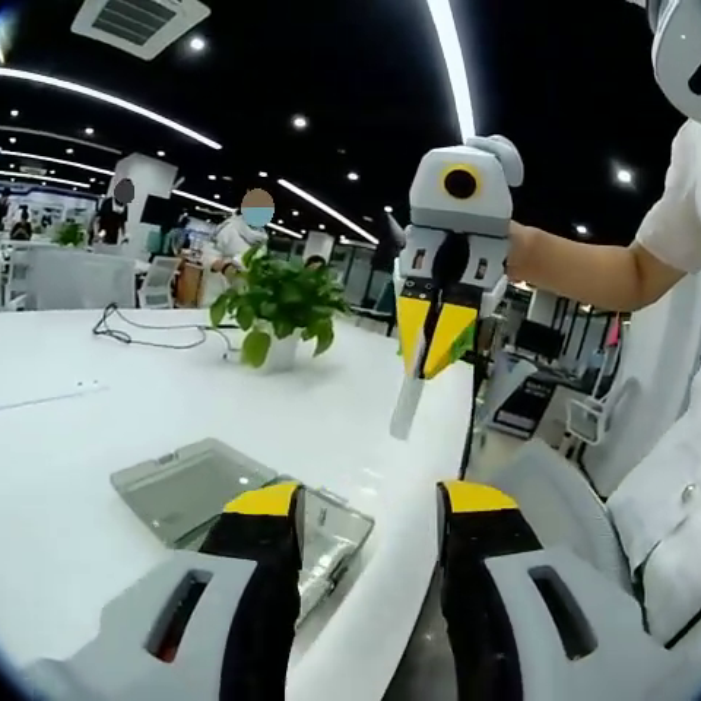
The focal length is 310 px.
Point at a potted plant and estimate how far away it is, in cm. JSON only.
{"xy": [284, 303], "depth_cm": 68.8}
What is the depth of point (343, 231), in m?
5.43
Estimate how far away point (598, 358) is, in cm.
242.4
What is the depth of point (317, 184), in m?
4.67
